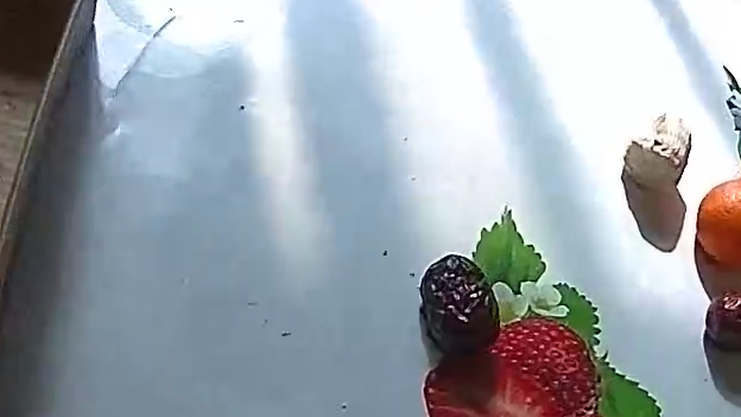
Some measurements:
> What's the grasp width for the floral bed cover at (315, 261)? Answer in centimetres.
There isn't a floral bed cover in this view.
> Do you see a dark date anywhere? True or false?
true
